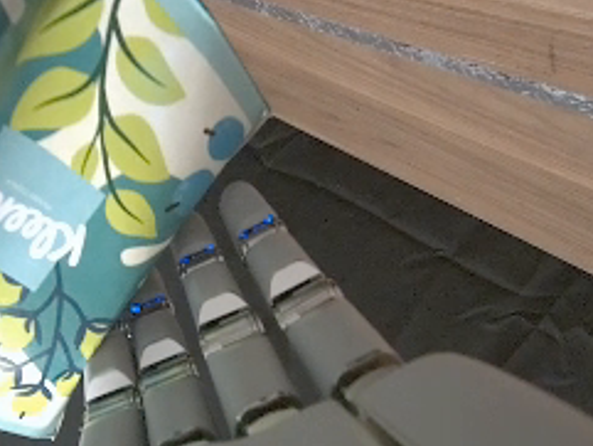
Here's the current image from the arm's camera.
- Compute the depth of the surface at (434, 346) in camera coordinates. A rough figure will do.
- 0.63m
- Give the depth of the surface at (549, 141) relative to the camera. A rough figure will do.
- 0.45m
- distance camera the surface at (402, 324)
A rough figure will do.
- 0.66m
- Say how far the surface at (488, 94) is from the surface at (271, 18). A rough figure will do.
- 0.22m
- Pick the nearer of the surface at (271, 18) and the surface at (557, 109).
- the surface at (557, 109)
